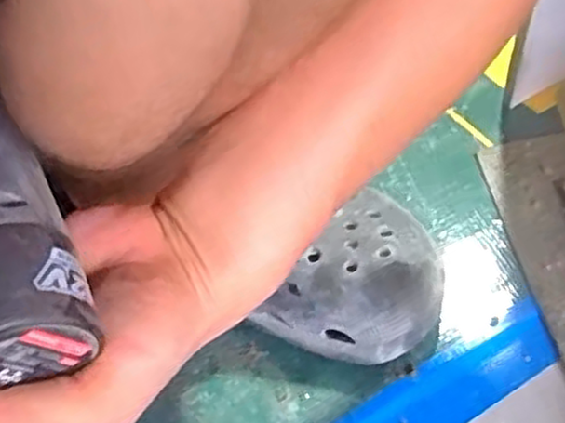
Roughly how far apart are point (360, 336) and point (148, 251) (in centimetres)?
15.7

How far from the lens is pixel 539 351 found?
0.40 meters

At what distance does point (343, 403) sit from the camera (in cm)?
39.4

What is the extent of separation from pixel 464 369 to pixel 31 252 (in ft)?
0.86

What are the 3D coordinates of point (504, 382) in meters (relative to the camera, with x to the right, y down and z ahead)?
(0.125, 0.096, 0.393)

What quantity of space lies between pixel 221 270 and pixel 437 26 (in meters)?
0.12

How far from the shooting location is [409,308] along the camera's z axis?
38.6 centimetres

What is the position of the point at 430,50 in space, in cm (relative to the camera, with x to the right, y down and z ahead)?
(5.7, -6.0, 28.0)

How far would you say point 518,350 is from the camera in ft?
1.32

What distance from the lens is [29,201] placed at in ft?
0.79

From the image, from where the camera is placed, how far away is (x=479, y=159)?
51.2cm

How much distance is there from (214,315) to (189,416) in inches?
6.29

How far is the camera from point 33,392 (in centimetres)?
22.9

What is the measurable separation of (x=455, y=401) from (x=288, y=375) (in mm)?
97

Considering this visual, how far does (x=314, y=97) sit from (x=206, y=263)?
74 mm

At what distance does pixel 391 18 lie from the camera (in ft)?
0.88

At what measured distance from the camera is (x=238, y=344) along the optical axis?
17.22 inches

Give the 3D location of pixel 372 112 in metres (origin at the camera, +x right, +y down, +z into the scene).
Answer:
(0.035, -0.038, 0.284)
